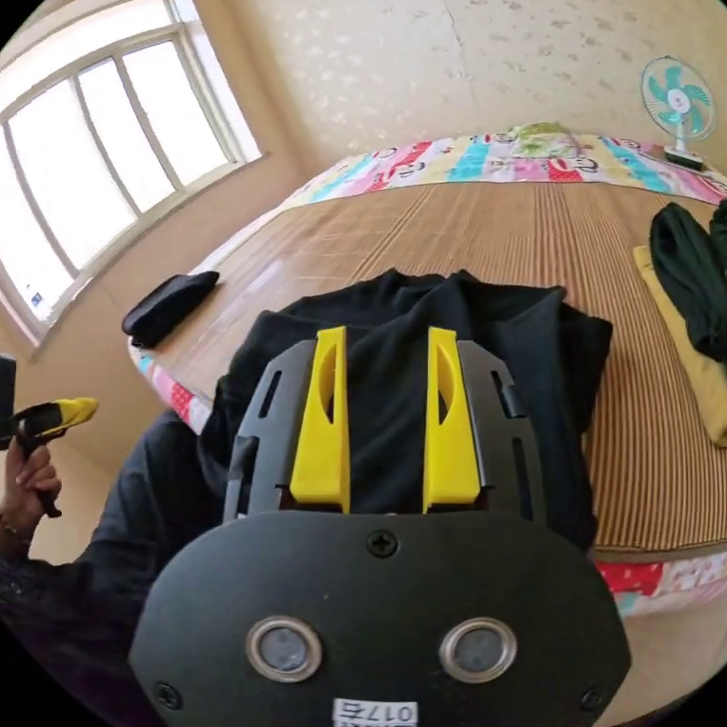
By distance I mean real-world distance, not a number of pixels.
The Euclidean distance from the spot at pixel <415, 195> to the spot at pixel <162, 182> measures 1515 mm.
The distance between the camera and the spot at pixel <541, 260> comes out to 321 mm.
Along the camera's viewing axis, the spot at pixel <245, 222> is 1398 mm out.
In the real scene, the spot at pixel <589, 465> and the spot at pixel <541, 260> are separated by 293 mm, point to point.
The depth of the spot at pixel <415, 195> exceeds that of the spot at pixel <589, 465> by 448 mm.
